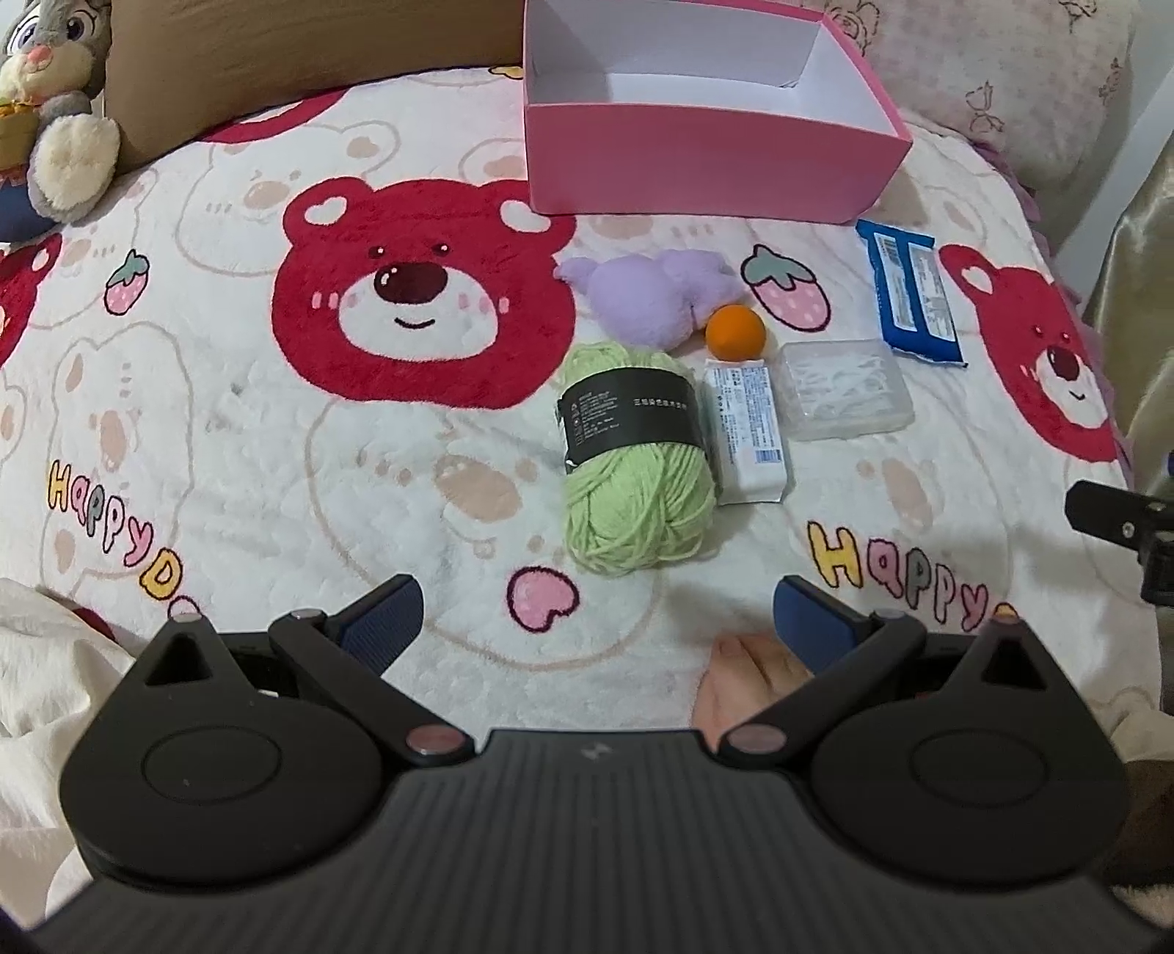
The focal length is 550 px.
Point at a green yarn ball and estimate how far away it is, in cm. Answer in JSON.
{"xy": [635, 459], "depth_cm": 25.4}
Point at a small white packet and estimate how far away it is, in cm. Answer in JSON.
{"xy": [749, 434], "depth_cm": 32.3}
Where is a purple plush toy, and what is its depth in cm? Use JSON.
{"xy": [650, 294], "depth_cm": 34.0}
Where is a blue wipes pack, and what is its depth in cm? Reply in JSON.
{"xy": [914, 298], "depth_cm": 38.0}
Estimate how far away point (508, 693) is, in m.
0.28
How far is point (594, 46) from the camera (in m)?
0.42
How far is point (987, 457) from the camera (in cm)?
34.4
